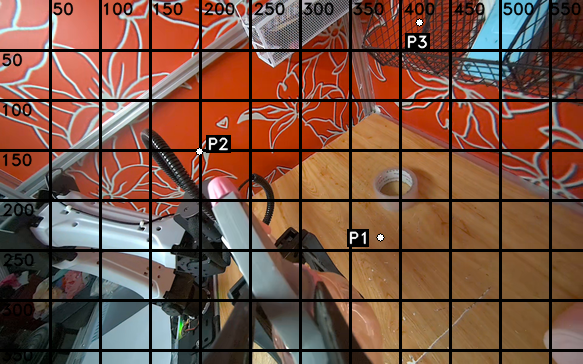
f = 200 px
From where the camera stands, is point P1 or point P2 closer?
Point P1.
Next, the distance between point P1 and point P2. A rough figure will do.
23 inches.
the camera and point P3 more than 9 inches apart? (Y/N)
Y.
